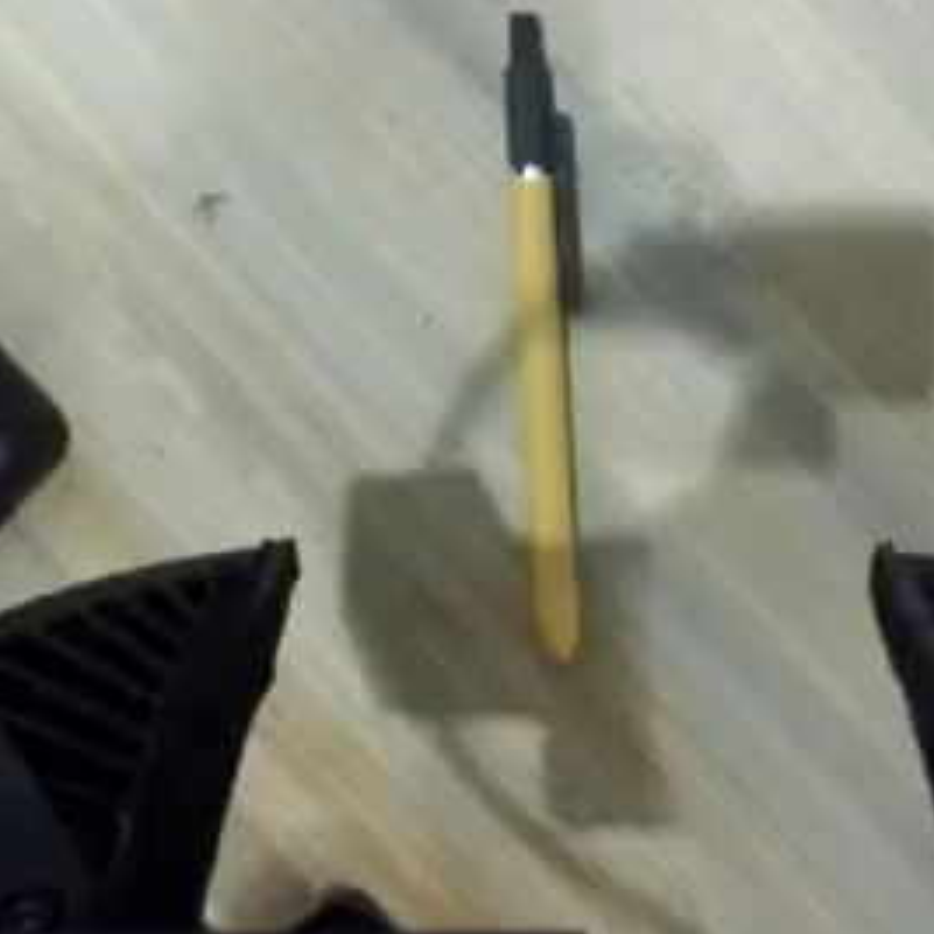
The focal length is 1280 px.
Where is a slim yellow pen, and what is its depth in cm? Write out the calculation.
Pixel: (529, 85)
Edges: (532, 18), (559, 661)
Size in pixels = √((559 − 532)² + (661 − 18)²) = 644 px
Actual size ≈ 14.8 cm
Distance from the camera = focal length × actual size / size in pixels = 1280 × 14.8 / 644 = 29.4 cm
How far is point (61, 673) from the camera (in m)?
0.17
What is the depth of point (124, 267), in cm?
31.3
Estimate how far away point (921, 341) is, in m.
0.28
